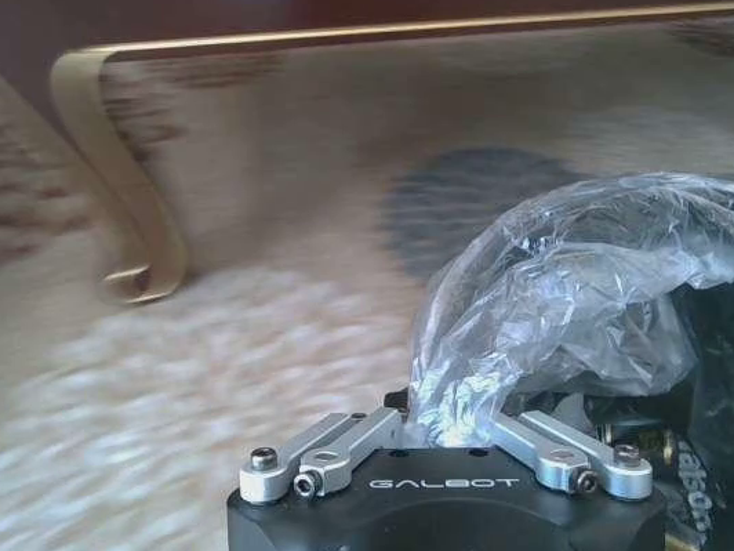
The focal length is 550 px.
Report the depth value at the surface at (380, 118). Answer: Approximately 97.7 cm
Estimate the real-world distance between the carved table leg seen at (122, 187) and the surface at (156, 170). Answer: Approximately 32.4 cm
